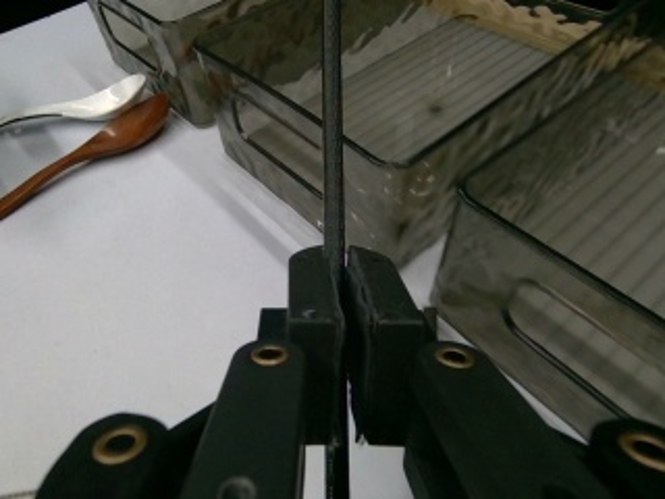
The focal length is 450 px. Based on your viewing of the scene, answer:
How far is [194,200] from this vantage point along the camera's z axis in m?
0.273

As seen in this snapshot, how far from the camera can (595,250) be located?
238 mm

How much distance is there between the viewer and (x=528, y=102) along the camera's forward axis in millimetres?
214

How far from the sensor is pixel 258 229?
0.839 ft

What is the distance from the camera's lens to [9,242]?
258 mm

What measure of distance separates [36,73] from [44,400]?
32.2cm

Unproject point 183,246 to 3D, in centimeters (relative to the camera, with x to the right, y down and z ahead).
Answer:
(-8.5, -0.2, 25.0)

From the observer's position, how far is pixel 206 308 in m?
0.225

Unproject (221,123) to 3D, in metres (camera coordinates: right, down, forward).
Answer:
(-0.069, -0.078, 0.273)

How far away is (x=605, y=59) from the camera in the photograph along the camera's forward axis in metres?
0.250

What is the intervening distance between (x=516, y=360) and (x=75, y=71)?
410mm

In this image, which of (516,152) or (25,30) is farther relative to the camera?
(25,30)

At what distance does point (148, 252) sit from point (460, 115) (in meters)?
0.219

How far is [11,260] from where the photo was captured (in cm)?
24.9

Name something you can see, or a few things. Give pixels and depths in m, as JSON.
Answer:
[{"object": "thin black chopstick", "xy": [333, 125], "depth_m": 0.115}]

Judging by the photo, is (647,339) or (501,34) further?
(501,34)

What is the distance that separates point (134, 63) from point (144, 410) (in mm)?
272

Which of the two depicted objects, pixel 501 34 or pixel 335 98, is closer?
pixel 335 98
